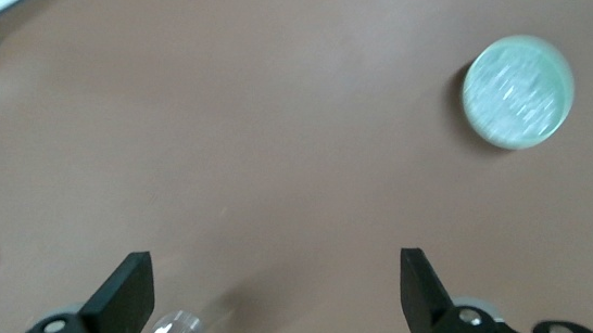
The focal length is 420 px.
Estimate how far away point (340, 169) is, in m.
0.57
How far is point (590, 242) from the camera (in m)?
0.57
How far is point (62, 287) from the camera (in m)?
0.56
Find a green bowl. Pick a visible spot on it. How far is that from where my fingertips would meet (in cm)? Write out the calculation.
Where the fingertips would meet: pixel (277, 257), depth ≈ 16.4 cm
Green bowl: pixel (518, 84), depth ≈ 55.0 cm
Ahead = object depth − fingertip depth = 55.0 − 16.4 = 38.6 cm
Right of the fingertips ≈ 29.1 cm
Down from the fingertips ≈ -8.7 cm
Straight-line distance = √(ahead² + right² + down²) = √(38.6² + 29.1² + (-8.7)²) = 49.1 cm
